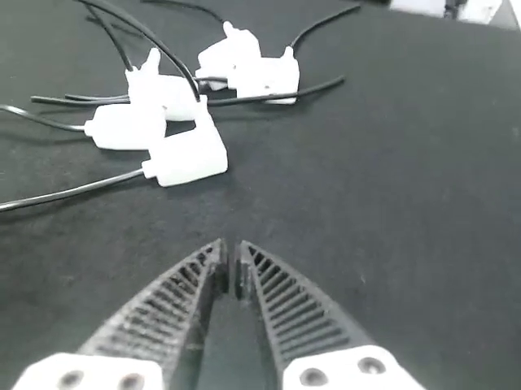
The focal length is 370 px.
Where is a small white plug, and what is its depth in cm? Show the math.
Position in the image: (189, 156)
Edge pixels: (150, 157), (217, 132)
Size in pixels = sqrt((217 - 150)^2 + (157 - 132)^2) = 72 px
True size ≈ 4.7 cm
Depth = focal length * true size / size in pixels = 370 * 4.7 / 72 = 24.2 cm
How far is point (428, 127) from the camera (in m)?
0.277
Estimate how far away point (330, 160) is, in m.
0.258
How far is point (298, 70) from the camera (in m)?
0.309
